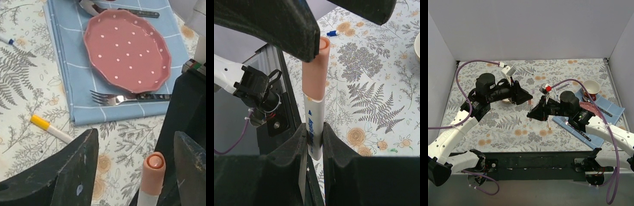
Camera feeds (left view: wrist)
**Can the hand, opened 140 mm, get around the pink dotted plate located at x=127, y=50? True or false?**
false

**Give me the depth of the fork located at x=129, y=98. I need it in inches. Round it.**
21 in

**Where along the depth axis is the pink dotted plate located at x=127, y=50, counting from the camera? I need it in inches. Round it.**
23 in

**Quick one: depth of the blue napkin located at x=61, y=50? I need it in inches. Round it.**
20 in

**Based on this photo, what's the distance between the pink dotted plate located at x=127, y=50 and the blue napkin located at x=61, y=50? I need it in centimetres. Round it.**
14 cm

